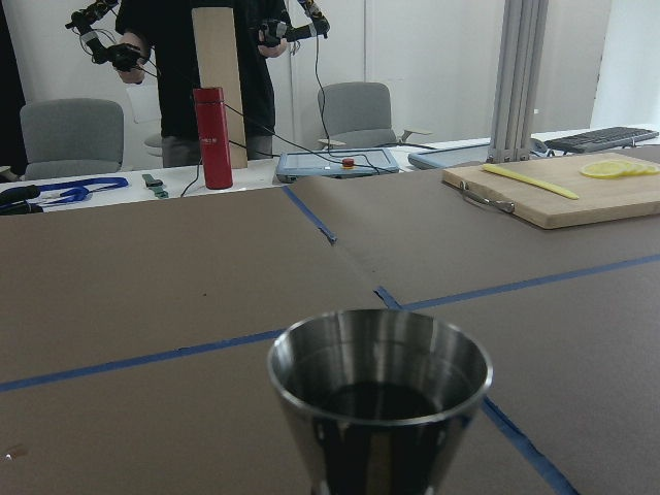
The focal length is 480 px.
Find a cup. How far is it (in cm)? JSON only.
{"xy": [382, 389], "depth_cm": 20.0}
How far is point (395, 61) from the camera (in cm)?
269.4
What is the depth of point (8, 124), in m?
2.045
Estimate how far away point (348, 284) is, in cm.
43.1
